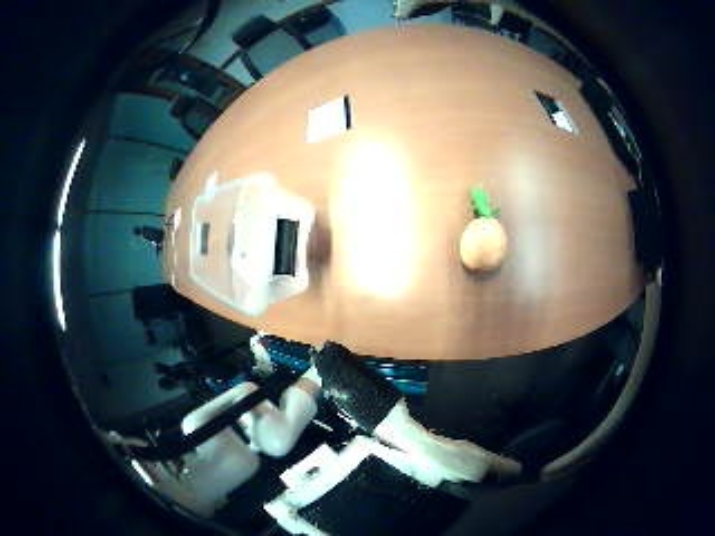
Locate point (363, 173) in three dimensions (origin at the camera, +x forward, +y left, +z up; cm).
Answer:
(39.1, -2.1, 22.8)

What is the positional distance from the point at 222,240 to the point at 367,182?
23.43 inches

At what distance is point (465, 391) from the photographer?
3.068 ft

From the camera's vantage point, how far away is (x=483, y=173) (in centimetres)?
28.7

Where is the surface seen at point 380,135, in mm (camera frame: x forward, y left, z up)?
(366, -68, 334)

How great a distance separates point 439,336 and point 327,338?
0.300 metres

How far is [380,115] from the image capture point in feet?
1.181

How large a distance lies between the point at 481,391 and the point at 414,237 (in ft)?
4.822

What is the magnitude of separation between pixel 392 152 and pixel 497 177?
0.256m

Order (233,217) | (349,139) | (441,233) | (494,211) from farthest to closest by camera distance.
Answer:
(233,217) → (349,139) → (441,233) → (494,211)

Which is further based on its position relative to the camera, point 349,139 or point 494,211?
point 349,139

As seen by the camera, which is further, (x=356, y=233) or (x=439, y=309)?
(x=356, y=233)

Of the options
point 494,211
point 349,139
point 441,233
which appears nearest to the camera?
point 494,211

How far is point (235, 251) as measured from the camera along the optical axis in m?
0.589

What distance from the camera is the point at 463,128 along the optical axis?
0.288 metres

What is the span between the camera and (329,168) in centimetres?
42.4

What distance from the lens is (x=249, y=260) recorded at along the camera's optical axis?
55.6cm

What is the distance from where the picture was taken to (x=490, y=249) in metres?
0.231

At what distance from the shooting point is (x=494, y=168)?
27.5cm

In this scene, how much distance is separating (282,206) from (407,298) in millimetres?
342

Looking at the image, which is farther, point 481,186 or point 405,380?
point 405,380

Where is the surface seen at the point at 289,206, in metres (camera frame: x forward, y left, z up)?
(0.352, 0.147, 0.128)

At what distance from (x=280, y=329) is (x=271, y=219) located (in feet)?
1.307
